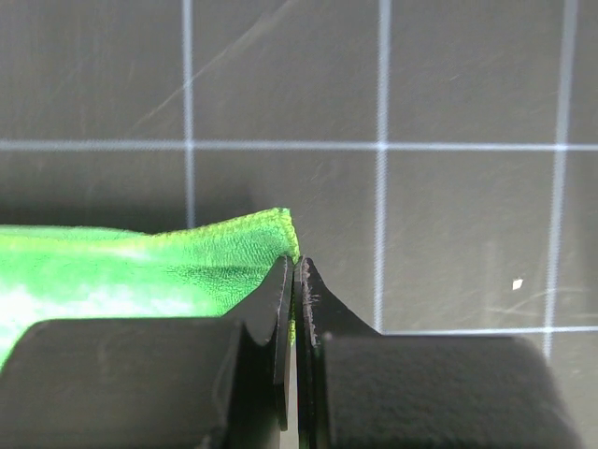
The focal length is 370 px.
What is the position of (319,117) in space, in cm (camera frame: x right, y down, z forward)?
(1.0, -5.8, 19.8)

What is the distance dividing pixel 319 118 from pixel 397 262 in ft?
0.301

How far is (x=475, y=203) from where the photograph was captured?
0.208m

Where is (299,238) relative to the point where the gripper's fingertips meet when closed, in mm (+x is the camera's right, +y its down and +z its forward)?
(2, -10, 54)

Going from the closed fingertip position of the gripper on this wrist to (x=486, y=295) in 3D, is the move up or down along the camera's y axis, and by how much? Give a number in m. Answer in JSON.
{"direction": "down", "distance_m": 0.024}

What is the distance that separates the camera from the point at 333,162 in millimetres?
201

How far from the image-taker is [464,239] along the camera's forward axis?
0.210 meters

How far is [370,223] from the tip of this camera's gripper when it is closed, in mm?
73

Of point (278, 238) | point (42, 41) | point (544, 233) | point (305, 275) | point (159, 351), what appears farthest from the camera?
point (544, 233)

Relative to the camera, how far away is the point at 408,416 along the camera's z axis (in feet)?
0.099

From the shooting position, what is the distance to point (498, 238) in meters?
0.211

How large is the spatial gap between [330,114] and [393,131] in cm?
3.6

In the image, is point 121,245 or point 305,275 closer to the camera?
point 305,275

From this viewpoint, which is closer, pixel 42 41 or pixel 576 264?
pixel 42 41

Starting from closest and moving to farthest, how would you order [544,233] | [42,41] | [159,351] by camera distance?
1. [159,351]
2. [42,41]
3. [544,233]

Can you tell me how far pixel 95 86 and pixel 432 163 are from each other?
0.608 feet

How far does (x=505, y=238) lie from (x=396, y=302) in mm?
74

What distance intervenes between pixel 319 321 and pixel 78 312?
14.3 cm

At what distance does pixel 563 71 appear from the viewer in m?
0.204

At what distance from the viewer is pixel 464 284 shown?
0.212 meters

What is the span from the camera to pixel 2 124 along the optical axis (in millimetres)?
189

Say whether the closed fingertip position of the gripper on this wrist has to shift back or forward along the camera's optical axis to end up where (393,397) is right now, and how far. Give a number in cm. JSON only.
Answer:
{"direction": "back", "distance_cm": 11.6}

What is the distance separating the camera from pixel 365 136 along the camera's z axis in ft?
0.659

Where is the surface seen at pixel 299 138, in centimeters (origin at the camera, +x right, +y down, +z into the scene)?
(-0.1, -4.6, 19.9)

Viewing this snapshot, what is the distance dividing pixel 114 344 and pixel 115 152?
0.187 m

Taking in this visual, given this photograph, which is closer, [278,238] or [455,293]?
[278,238]

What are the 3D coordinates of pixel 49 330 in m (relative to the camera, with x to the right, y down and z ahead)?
(-0.023, 0.010, 0.034)
